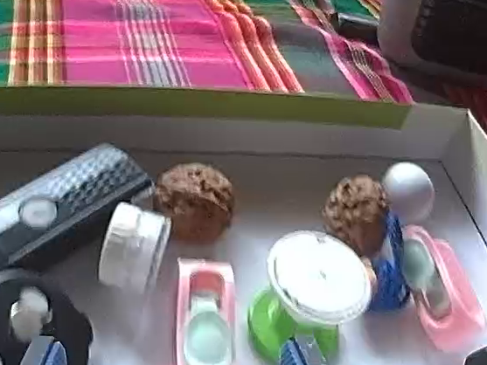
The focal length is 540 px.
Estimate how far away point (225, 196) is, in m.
0.192
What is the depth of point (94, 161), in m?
0.194
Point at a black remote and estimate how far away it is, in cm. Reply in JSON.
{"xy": [33, 226], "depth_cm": 17.2}
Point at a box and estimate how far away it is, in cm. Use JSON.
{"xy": [281, 148], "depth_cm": 24.1}
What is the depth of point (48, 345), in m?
0.113
